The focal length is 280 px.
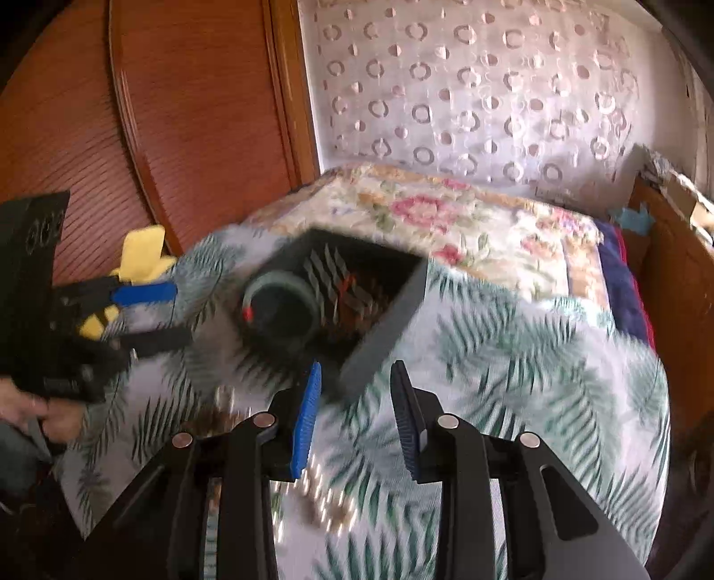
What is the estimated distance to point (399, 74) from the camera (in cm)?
137.6

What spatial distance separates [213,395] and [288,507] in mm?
117

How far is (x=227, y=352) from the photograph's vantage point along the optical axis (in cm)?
24.0

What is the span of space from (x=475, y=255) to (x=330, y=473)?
0.750 m

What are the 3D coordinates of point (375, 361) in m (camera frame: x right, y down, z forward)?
(0.015, 0.044, 0.196)

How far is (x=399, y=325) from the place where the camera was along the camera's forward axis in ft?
0.699

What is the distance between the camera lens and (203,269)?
1.147 ft

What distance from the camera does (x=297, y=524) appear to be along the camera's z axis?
0.132m

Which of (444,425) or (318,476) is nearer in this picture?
(444,425)

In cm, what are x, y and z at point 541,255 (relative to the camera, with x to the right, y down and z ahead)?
(60.6, -14.7, 73.7)

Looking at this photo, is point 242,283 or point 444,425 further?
point 242,283

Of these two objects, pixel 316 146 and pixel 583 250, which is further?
pixel 316 146

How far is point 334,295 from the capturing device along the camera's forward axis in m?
0.253

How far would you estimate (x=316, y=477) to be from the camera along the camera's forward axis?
0.514 feet

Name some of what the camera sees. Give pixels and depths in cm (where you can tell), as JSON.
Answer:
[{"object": "black open jewelry box", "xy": [384, 325], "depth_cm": 18.3}, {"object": "wooden headboard", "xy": [179, 134], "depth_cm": 65.6}, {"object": "yellow soft toy", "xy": [139, 254], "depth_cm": 48.7}, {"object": "pale green jade bangle", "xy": [308, 294]}]

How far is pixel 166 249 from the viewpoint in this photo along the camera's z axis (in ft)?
2.567

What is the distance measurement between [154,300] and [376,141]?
2.066 metres

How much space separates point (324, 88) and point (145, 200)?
1710 millimetres
